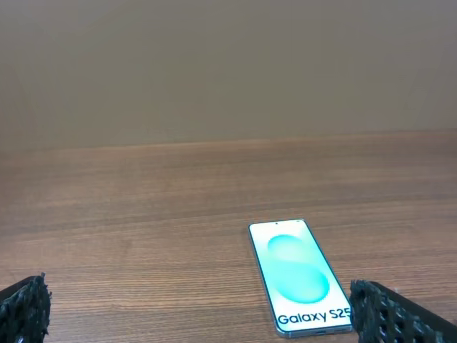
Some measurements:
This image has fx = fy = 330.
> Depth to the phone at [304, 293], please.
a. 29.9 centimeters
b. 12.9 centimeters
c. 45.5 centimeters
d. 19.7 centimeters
a. 29.9 centimeters
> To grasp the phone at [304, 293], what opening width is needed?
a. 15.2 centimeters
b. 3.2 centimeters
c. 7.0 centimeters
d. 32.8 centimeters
c. 7.0 centimeters
